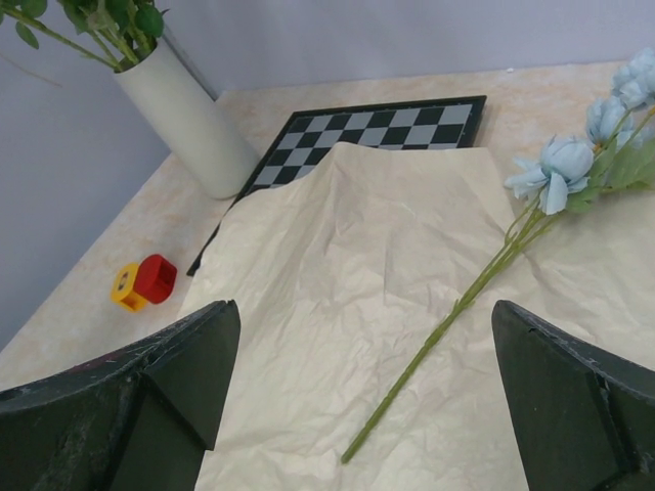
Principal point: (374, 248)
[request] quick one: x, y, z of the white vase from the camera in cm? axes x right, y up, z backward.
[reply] (-23.9, 16.4, -57.5)
